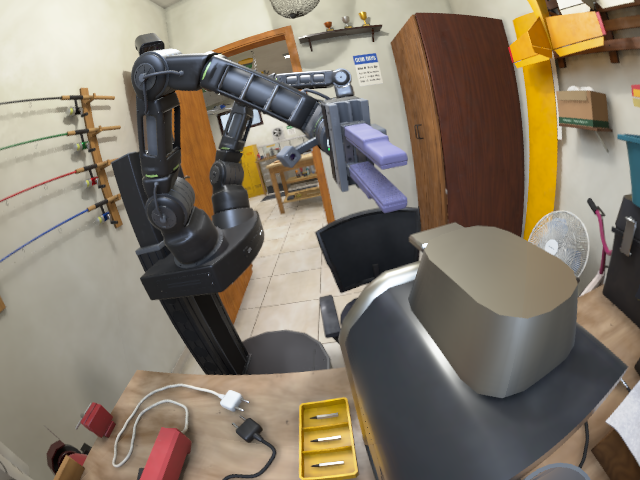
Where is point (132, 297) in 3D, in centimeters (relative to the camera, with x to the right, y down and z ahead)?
(-106.5, 32.7, 121.1)

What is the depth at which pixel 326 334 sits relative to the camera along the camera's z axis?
28.45 inches

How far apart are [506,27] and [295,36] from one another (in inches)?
64.62

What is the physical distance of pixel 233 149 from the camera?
34.03 inches

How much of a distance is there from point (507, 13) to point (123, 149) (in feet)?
8.73

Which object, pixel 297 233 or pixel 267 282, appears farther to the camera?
pixel 297 233

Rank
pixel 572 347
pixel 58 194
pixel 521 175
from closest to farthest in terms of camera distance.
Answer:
pixel 572 347 < pixel 58 194 < pixel 521 175

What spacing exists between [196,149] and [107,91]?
0.82 m

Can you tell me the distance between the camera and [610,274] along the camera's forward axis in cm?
31.4

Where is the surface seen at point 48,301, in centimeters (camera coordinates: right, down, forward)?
(-113.7, 25.8, 66.0)

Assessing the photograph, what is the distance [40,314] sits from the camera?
603mm

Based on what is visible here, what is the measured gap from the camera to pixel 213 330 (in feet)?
3.04

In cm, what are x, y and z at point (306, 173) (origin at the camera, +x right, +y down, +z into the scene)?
(-32.5, -160.1, 620.7)

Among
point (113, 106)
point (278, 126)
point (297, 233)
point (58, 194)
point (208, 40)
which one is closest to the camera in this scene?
point (58, 194)

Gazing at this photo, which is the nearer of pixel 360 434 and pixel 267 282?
pixel 360 434

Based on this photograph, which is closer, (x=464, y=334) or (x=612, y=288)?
(x=464, y=334)

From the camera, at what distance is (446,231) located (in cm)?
16.1

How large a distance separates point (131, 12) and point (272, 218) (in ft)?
11.59

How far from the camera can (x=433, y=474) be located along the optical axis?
71mm

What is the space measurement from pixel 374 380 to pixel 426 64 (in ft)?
5.65

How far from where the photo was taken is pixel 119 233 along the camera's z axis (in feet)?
3.92

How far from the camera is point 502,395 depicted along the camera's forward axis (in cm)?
7.7

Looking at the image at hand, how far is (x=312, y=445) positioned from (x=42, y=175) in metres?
1.41
